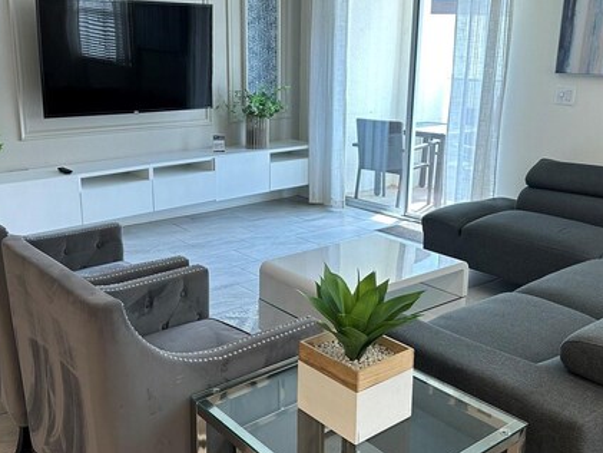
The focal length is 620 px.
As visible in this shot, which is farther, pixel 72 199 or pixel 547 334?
pixel 72 199

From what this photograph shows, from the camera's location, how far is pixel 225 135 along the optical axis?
5.59 meters

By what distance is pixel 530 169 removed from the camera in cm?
418

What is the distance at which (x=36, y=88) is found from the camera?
4.41 metres

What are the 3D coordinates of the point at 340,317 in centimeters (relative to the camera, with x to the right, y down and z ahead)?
(9, 21, 147)

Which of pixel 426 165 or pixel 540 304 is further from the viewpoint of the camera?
pixel 426 165

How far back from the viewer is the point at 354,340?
1464 mm

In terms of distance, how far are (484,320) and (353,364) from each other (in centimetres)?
109

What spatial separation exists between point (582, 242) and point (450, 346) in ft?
5.75

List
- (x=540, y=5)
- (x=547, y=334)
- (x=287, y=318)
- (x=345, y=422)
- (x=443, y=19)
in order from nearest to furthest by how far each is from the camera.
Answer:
(x=345, y=422) → (x=547, y=334) → (x=287, y=318) → (x=540, y=5) → (x=443, y=19)

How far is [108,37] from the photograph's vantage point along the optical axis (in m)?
4.46

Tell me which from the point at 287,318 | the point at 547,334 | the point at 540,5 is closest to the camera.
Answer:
the point at 547,334

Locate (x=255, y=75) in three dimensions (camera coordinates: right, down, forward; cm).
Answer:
(-43, -139, 566)

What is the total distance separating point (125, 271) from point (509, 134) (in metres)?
3.13

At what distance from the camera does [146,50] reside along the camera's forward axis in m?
4.69

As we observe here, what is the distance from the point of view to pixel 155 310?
2262mm

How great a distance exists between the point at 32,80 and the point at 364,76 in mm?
2827

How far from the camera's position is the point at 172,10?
188 inches

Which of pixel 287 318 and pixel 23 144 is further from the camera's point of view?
pixel 23 144

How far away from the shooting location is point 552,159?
4171 mm

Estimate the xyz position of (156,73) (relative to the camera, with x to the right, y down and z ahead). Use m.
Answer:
(-1.15, -1.21, 4.80)

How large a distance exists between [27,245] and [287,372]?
2.78ft

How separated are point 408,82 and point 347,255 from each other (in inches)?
95.7
